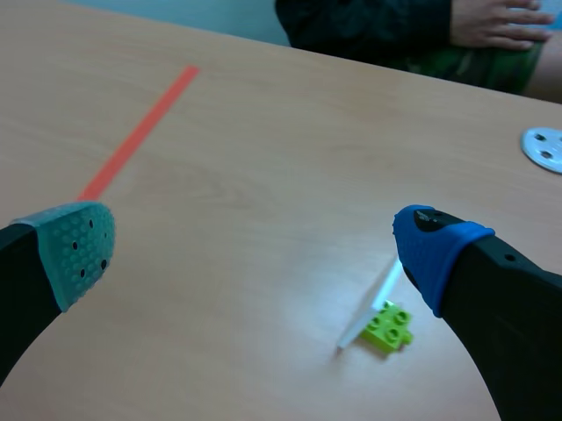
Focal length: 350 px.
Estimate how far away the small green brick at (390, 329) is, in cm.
29.3
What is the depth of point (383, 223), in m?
0.348
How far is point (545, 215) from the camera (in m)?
0.361
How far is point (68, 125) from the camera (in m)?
0.416
